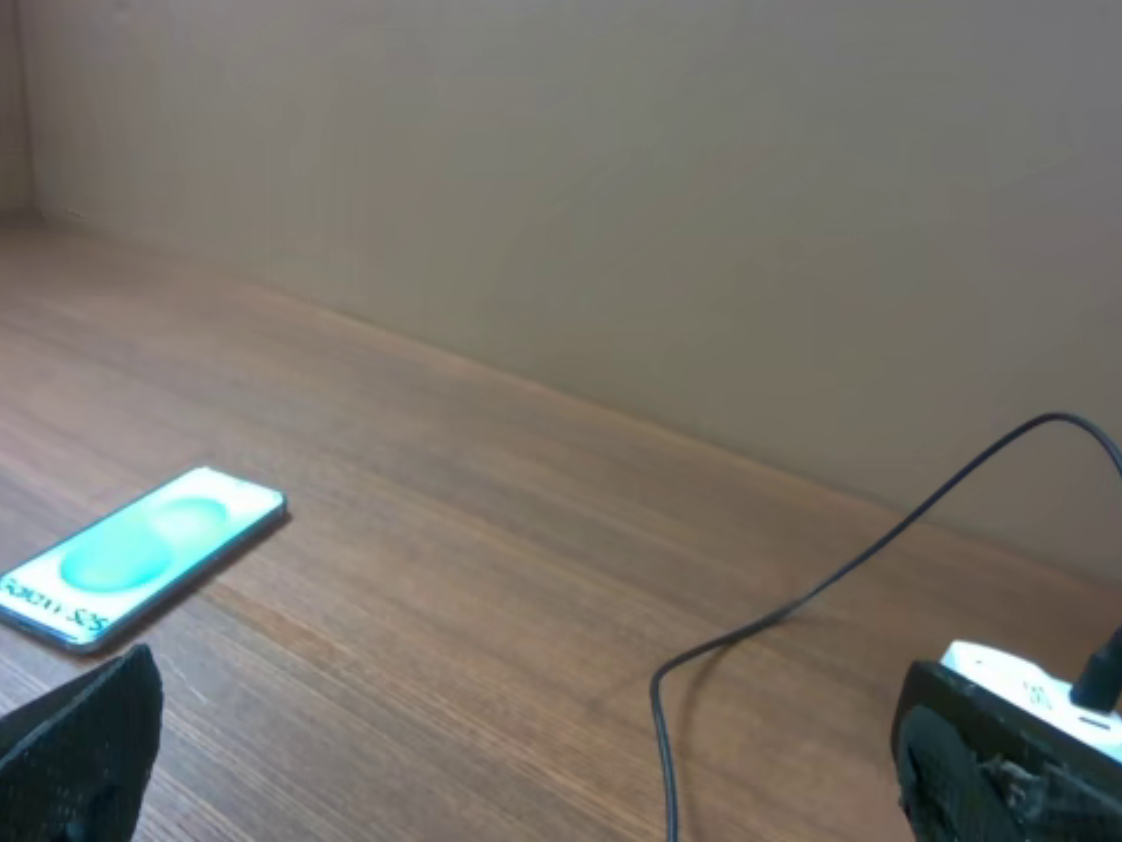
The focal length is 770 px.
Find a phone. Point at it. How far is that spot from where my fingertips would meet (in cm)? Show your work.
Where the fingertips would meet: pixel (527, 696), depth ≈ 9.5 cm
Phone: pixel (83, 586), depth ≈ 35.5 cm
Forward = object depth - fingertip depth = 35.5 - 9.5 = 26.0 cm
Right of the fingertips ≈ -20.9 cm
Down from the fingertips ≈ 4.5 cm
Total distance = √(forward² + right² + down²) = √(26.0² + (-20.9)² + 4.5²) = 33.7 cm
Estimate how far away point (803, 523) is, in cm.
53.7
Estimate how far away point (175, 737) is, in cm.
29.8
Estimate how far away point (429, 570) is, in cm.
42.1
